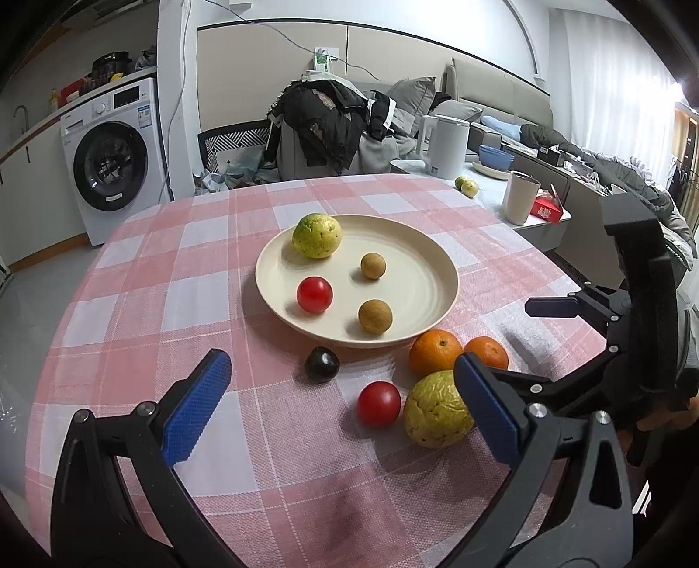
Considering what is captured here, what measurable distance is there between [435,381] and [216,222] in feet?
1.231

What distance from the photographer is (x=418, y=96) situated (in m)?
1.361

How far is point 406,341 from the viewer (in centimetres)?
19.9

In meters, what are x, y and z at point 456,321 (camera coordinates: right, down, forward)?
(0.108, 0.044, 0.238)

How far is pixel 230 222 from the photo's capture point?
0.380 meters

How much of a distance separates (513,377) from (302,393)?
0.140m

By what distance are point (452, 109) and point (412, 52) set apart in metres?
0.702

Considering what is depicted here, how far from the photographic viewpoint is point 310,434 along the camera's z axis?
0.150 metres

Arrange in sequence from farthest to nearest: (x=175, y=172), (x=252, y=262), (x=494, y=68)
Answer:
(x=494, y=68) > (x=175, y=172) > (x=252, y=262)

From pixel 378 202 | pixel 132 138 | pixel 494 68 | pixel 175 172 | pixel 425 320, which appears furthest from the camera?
pixel 494 68

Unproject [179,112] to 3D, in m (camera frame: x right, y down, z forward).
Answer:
(-1.017, -1.015, 1.211)

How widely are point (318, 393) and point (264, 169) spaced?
1810 mm

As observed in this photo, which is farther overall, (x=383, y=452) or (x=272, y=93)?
(x=272, y=93)

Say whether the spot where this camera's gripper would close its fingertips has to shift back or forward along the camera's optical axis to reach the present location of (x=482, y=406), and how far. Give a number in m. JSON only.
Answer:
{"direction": "back", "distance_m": 0.052}

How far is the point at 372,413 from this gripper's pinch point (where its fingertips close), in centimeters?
5.8

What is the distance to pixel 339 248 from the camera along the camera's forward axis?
0.317 meters

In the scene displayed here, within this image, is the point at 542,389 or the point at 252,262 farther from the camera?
the point at 252,262

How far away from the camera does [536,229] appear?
69.7 centimetres

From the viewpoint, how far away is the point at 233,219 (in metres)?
0.390

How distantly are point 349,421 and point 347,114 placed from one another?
4.177 ft

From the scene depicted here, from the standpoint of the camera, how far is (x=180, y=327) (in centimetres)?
21.0

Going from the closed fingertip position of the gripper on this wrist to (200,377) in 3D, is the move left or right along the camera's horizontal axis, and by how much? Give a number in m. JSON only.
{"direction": "left", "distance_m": 0.051}

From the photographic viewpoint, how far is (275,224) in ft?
1.243

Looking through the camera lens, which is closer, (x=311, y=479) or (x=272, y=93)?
(x=311, y=479)

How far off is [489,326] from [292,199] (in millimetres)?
370

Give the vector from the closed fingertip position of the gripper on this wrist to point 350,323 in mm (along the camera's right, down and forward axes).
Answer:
(6, 7, 97)

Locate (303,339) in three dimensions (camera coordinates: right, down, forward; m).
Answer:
(-0.033, 0.053, 0.220)
